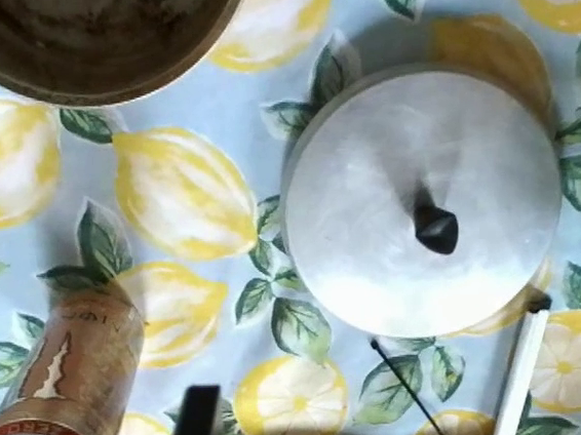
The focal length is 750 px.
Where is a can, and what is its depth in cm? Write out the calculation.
Position in the image: (65, 401)
Endpoints: (15, 378), (116, 432)
Apparent size = √((116 − 15)² + (432 − 378)²) = 115 px
Real size ≈ 5.2 cm
Depth = focal length × real size / apparent size = 750 × 5.2 / 115 = 33.9 cm
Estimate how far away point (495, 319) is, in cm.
46.8
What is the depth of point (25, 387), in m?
0.337
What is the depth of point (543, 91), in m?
0.405
